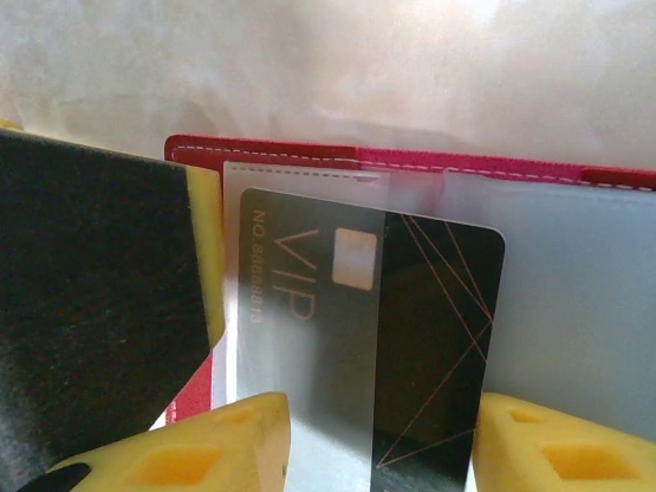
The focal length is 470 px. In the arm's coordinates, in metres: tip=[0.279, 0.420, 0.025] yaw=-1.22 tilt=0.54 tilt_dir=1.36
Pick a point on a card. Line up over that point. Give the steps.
Card: at (365, 314)
Where the gripper would land: (385, 409)
Error right in the picture ≈ -0.004 m
Error up in the picture ≈ 0.019 m
Picture right, in the arm's axes = (cos(yaw), sin(yaw)) = (cos(-1.22), sin(-1.22)) = (0.344, -0.939)
Picture up, in the arm's axes = (-sin(yaw), cos(yaw)) = (0.939, 0.344)
Move = error right × picture right + error up × picture up = -0.004 × (0.344, -0.939) + 0.019 × (0.939, 0.344) = (0.016, 0.010) m
Target = tip + move = (0.279, 0.420) + (0.016, 0.010) = (0.295, 0.430) m
Distance to move = √(0.016² + 0.010²) = 0.019 m
Lined up before the move (within 0.02 m)? 0.019 < 0.02, so yes
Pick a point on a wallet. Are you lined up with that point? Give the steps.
Wallet: at (625, 317)
Where the gripper would land: (385, 409)
Error right in the picture ≈ 0.042 m
Error up in the picture ≈ 0.023 m
Picture right, in the arm's axes = (cos(yaw), sin(yaw)) = (cos(-1.22), sin(-1.22)) = (0.344, -0.939)
Picture up, in the arm's axes = (-sin(yaw), cos(yaw)) = (0.939, 0.344)
Move = error right × picture right + error up × picture up = 0.042 × (0.344, -0.939) + 0.023 × (0.939, 0.344) = (0.036, -0.032) m
Target = tip + move = (0.279, 0.420) + (0.036, -0.032) = (0.315, 0.388) m
Distance to move = √(0.036² + (-0.032)²) = 0.048 m
Lined up (within 0.02 m)? 0.048 ≥ 0.02, so no
